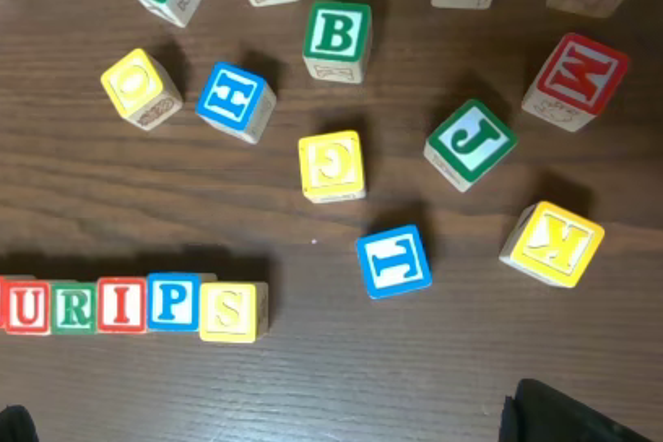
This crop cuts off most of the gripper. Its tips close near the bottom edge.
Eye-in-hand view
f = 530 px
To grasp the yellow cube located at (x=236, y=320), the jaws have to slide left.
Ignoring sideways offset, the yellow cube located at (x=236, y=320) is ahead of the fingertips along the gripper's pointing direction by 0.159 m.
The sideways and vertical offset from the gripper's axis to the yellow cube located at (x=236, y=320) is 0.012 m to the left and 0.075 m down.
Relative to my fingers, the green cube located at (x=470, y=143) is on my right.
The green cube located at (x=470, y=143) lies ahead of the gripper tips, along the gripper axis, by 0.173 m.
